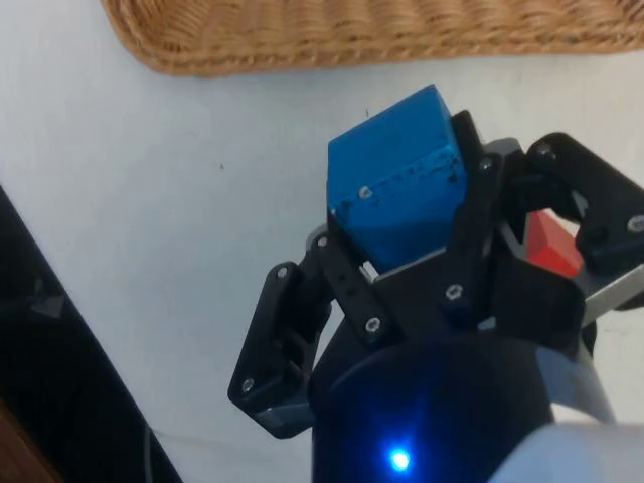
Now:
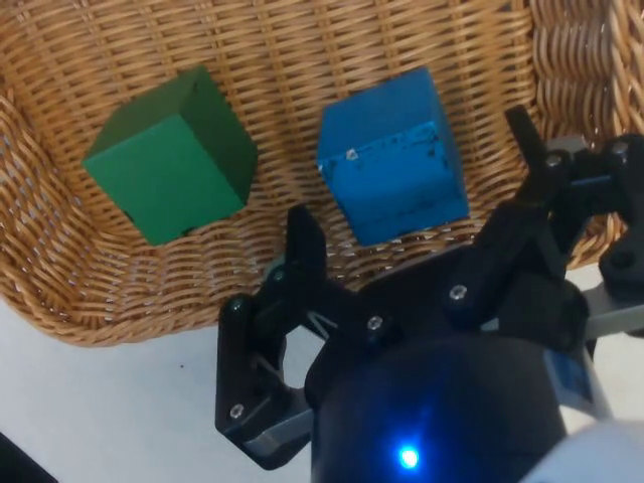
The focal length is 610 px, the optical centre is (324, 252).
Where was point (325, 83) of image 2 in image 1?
out of view
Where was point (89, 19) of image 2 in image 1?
out of view
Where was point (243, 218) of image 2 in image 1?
out of view
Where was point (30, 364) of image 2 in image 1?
[73, 137]
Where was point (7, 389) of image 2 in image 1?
[41, 164]
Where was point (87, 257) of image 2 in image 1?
out of view
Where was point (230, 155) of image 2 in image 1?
out of view
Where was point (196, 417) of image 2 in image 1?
[218, 228]
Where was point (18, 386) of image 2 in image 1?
[53, 162]
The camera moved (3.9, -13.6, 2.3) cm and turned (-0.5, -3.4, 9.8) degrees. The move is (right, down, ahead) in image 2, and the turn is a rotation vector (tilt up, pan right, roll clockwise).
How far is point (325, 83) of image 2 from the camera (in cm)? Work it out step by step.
In image 1: out of view, so can't triangulate
Depth by eye ≈ 28.3 cm
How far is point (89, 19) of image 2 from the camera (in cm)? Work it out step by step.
In image 1: out of view, so can't triangulate
Depth by eye ≈ 27.0 cm
